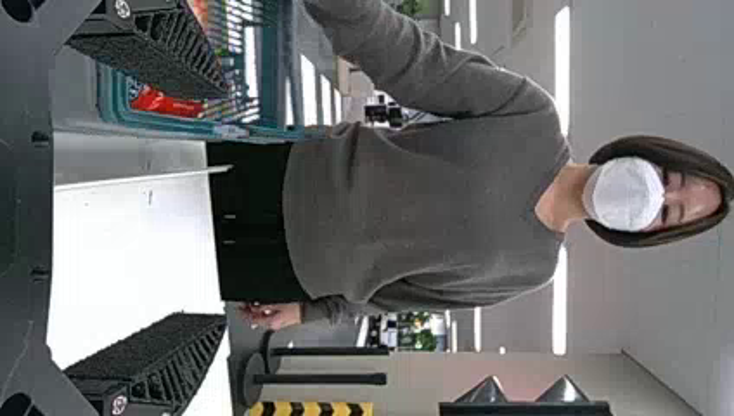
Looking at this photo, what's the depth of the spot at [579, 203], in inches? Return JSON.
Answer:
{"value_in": 27.1}
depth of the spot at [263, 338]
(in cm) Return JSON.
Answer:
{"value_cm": 269.3}
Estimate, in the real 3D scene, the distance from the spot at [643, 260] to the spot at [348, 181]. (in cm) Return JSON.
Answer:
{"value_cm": 277.9}
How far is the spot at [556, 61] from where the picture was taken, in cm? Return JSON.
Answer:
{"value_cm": 388.2}
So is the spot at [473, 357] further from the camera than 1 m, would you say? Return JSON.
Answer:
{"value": true}
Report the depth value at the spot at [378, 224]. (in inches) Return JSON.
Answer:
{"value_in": 27.1}
